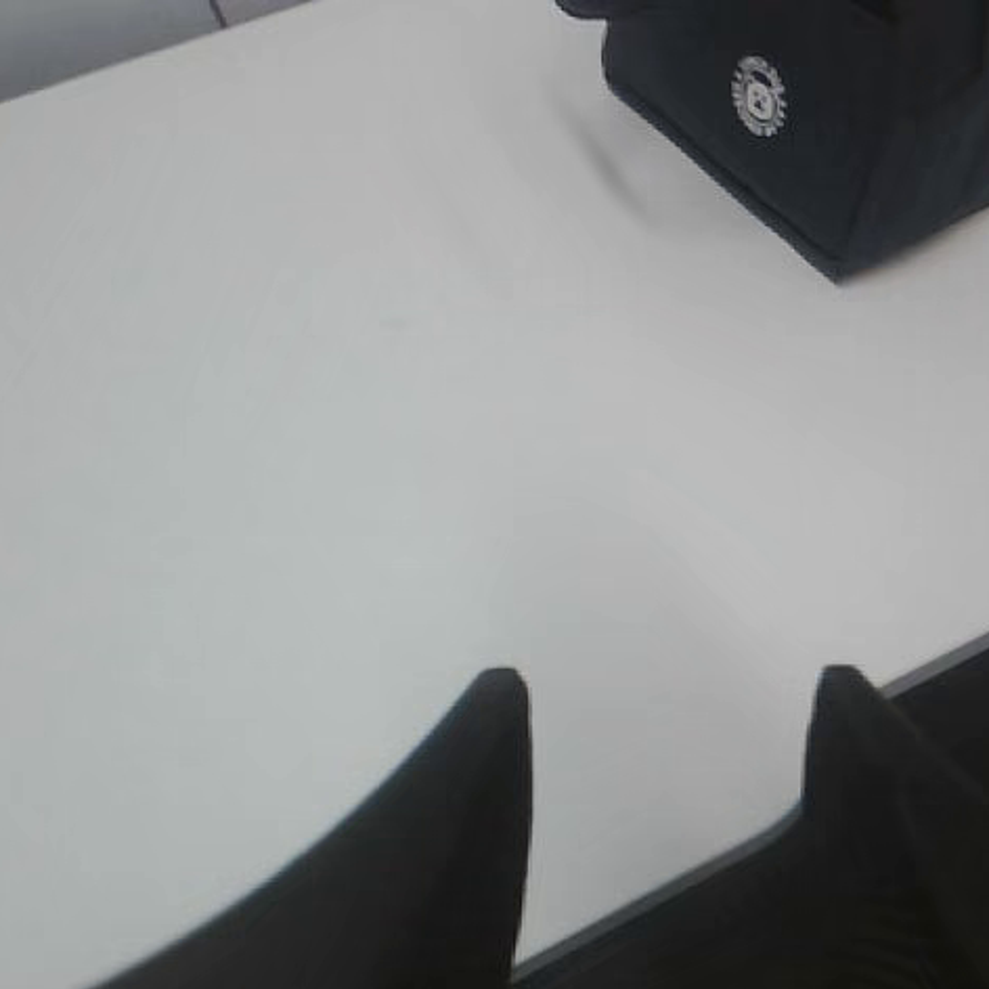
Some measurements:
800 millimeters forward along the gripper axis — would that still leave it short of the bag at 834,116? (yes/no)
no
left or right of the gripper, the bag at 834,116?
right
